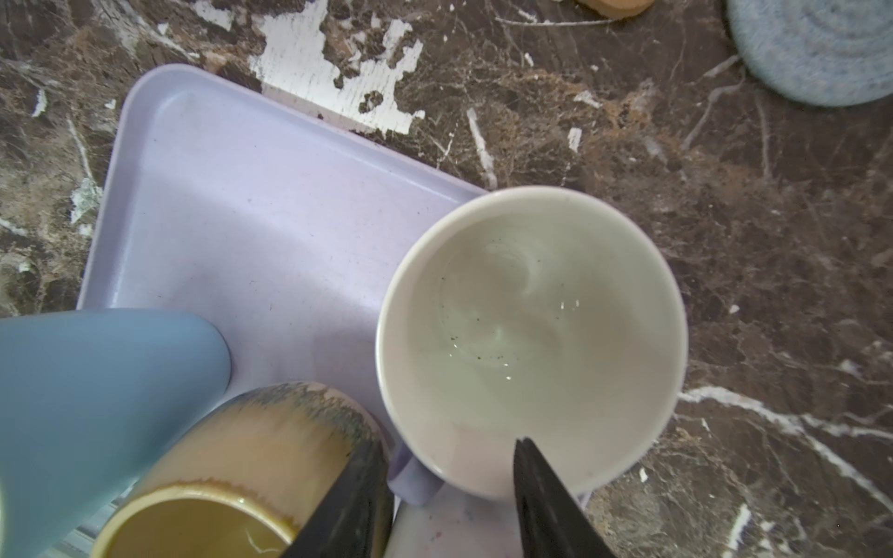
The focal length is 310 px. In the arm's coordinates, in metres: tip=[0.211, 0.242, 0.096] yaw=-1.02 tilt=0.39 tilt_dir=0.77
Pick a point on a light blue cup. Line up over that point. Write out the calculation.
Light blue cup: pixel (109, 378)
Spot straight below the gripper: (439, 457)
Offset right in the picture ≈ -0.131 m
Offset up in the picture ≈ 0.012 m
Picture right, in the arm's axes = (cos(yaw), sin(yaw)) = (cos(-1.02), sin(-1.02)) = (0.523, -0.852)
Picture up, in the arm's axes = (-sin(yaw), cos(yaw)) = (0.852, 0.523)
Move = offset right × picture right + offset up × picture up = -0.131 × (0.523, -0.852) + 0.012 × (0.852, 0.523) = (-0.058, 0.118) m
Target = tip + move = (0.211, 0.242) + (-0.058, 0.118) = (0.153, 0.360) m
Distance to move = √((-0.058)² + 0.118²) = 0.131 m
Already lined up (within 0.02 m)? 0.131 ≥ 0.02, so no
